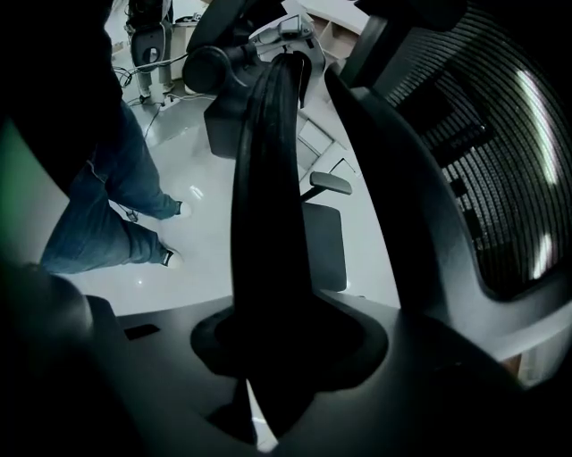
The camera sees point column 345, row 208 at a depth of 151.4 cm.
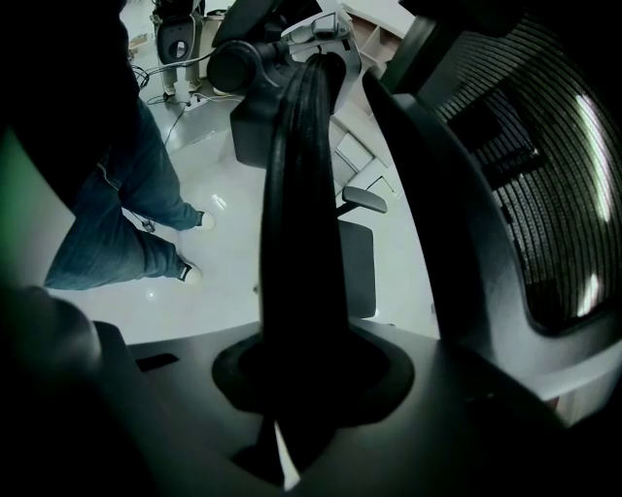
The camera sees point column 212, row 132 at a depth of 79.3 cm.
